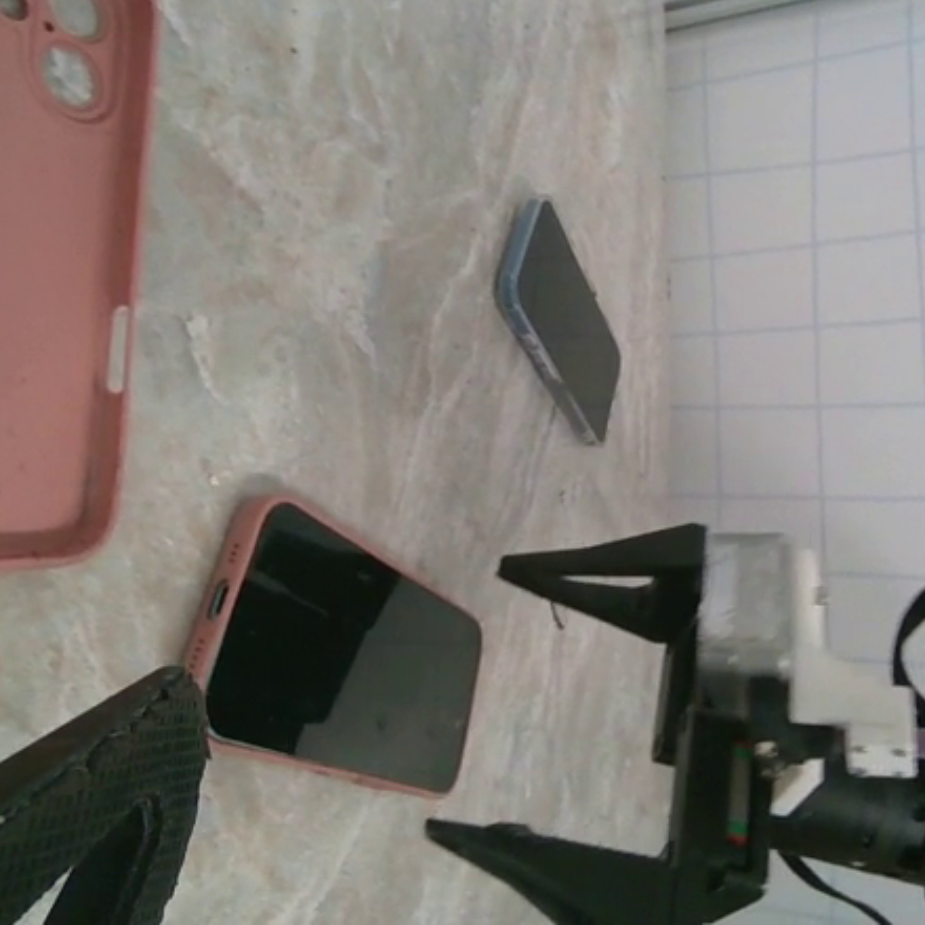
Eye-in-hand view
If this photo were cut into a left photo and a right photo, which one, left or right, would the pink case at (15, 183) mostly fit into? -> Left.
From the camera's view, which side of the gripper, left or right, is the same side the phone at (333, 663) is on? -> Left.
